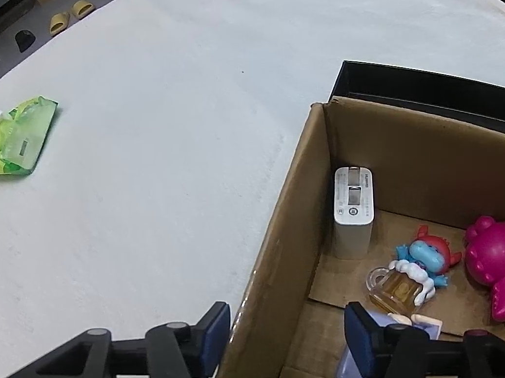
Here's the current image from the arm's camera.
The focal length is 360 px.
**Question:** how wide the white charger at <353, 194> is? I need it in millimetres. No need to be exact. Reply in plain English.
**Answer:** For the white charger at <353, 194>, the width is 21 mm.

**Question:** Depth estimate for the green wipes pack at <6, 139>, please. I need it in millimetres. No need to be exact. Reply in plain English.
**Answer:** The depth of the green wipes pack at <6, 139> is 302 mm.

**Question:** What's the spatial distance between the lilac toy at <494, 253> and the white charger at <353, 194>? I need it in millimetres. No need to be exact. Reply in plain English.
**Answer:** The lilac toy at <494, 253> and the white charger at <353, 194> sit about 84 mm from each other.

